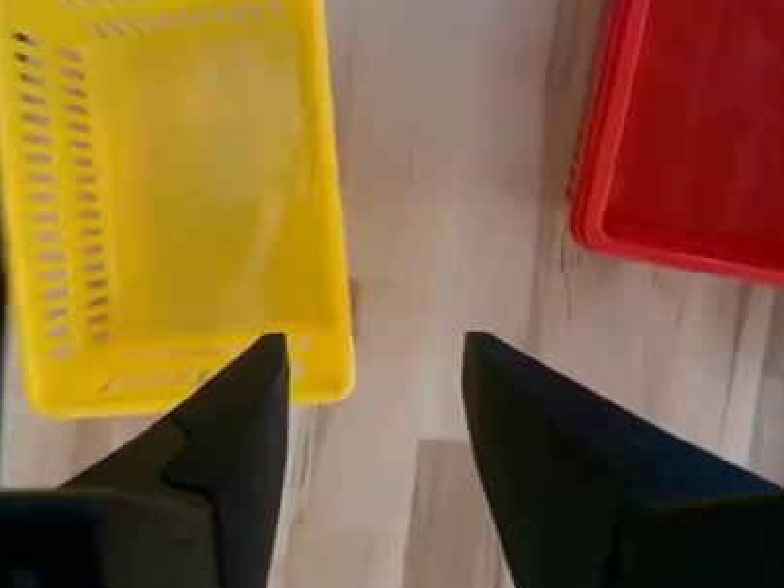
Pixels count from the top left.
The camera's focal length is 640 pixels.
Input: With depth held fixed, what translation aligns the gripper with the red basket at 781,94? (Unit: centimeters) Format: JSON Positive means left and down.
Output: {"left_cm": -16.9, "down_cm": -2.7}
Input: How far ahead of the fingertips, along the gripper's axis, is the red basket at 781,94? (Unit: centimeters) Format: JSON
Output: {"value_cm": 15.7}
